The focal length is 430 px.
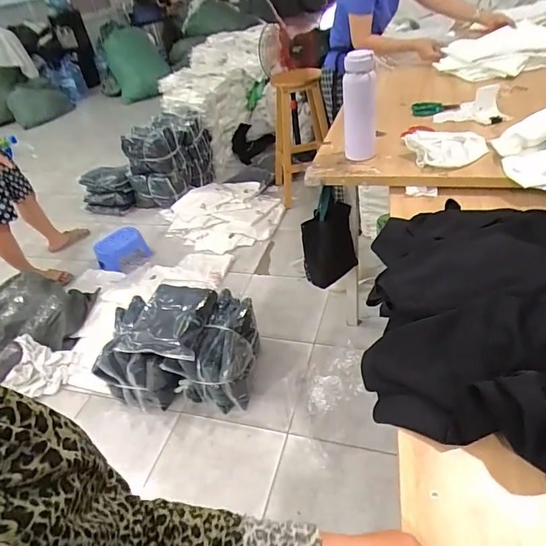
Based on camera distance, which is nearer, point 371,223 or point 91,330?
point 91,330

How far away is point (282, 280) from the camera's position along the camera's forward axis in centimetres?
199.1

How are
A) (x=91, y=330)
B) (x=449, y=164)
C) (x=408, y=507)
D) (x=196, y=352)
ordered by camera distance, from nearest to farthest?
(x=408, y=507) < (x=449, y=164) < (x=196, y=352) < (x=91, y=330)

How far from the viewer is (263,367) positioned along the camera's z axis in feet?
5.210

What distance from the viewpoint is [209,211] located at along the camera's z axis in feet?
7.810

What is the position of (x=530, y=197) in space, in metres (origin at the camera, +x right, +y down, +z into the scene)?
(0.576, -0.168, 0.954)

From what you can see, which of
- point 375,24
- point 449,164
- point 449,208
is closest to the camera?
point 449,208

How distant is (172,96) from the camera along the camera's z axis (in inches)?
106.03

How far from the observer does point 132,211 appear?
2.528m

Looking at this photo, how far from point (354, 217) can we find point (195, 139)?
1429 millimetres

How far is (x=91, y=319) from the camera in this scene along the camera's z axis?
177.3 centimetres

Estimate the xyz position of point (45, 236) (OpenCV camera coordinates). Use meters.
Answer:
(-1.228, -0.198, 2.305)

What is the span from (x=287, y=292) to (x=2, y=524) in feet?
5.736

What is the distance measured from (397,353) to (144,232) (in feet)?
6.696

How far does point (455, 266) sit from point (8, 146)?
1.980m

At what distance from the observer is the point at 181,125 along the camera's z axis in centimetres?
249.3

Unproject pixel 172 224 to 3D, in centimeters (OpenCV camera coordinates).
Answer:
(-56.6, -27.1, 239.7)

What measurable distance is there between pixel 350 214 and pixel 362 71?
1.585ft

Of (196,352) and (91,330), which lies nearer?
(196,352)

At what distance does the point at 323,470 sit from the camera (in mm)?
1293

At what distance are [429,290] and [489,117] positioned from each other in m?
0.845

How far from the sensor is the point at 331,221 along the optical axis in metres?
1.325

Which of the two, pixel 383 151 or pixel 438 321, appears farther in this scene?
pixel 383 151
